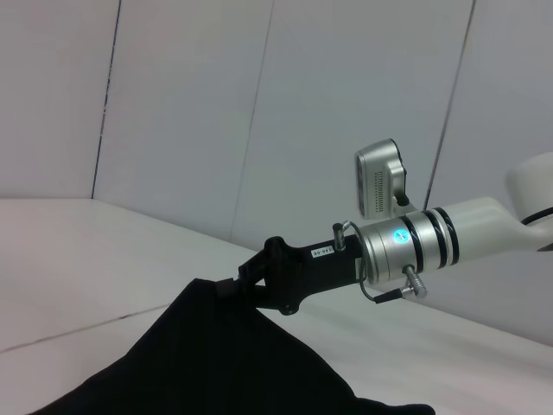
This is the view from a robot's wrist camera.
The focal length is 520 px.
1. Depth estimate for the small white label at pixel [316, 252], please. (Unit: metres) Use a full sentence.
The distance from the camera to the small white label at pixel [316, 252] comes out to 0.504m.
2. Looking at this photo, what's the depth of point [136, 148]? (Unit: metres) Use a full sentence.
In this image, the depth of point [136, 148] is roughly 1.181m.
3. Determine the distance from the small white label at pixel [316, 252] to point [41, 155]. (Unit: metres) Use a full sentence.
The actual distance between the small white label at pixel [316, 252] and point [41, 155] is close to 0.815m.
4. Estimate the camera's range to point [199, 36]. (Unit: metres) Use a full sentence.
In this image, the depth of point [199, 36] is roughly 1.095m.
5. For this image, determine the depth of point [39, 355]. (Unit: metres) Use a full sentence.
Point [39, 355] has a depth from the camera of 0.481m.
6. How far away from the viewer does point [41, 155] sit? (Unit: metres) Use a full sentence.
The z-distance from the camera to point [41, 155] is 1.110m.
